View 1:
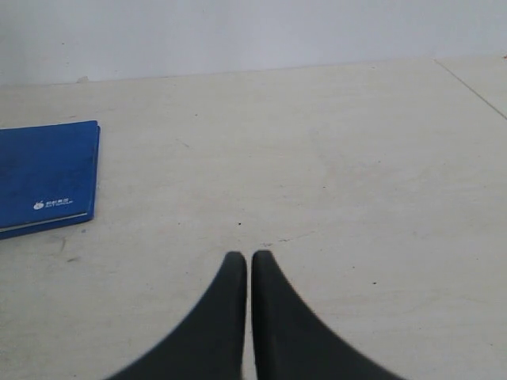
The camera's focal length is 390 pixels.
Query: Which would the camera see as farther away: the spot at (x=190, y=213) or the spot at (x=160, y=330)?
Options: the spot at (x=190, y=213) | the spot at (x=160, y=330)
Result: the spot at (x=190, y=213)
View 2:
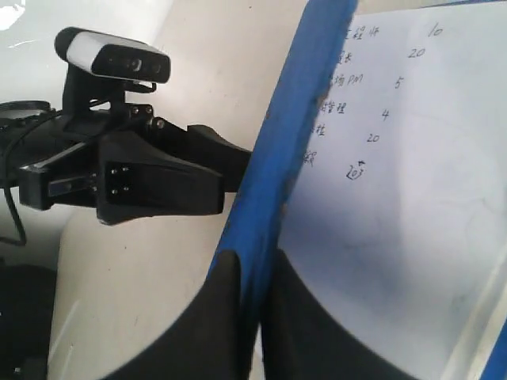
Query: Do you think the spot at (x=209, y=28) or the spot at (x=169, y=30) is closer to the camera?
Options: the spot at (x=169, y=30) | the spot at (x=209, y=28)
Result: the spot at (x=209, y=28)
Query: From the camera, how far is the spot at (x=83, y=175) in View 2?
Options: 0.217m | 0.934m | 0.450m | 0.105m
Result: 0.217m
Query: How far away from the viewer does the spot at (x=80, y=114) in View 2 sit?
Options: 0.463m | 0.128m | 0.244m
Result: 0.244m
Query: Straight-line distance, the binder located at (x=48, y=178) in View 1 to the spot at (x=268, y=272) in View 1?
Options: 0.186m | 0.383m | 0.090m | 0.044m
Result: 0.383m
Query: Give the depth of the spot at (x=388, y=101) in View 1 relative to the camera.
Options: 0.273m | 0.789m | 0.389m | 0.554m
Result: 0.554m
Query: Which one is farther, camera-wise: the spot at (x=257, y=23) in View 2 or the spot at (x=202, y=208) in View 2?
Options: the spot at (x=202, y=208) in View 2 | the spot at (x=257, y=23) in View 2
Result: the spot at (x=257, y=23) in View 2
